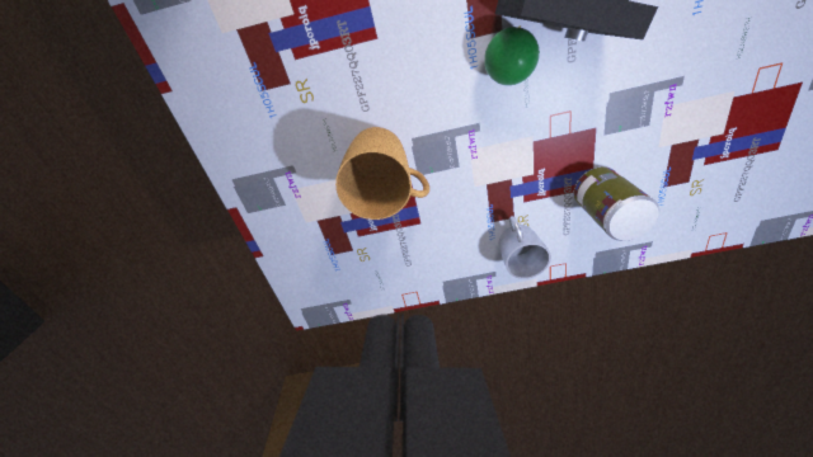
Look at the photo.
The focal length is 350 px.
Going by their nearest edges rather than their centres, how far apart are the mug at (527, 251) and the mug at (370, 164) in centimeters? 15.8
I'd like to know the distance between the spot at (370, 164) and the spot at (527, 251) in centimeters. 32.6
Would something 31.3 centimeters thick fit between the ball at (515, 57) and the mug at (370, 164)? no
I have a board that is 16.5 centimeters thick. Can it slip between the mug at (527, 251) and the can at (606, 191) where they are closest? no
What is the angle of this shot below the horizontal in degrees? 58
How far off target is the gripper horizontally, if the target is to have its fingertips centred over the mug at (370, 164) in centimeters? 6.8
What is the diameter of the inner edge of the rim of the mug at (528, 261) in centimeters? 6.8
